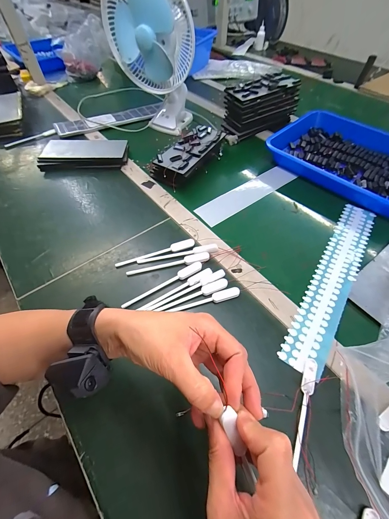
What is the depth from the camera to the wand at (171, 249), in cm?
42.0
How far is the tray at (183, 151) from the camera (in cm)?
55.9
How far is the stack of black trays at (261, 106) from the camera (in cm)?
65.8
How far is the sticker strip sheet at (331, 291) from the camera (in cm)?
40.5
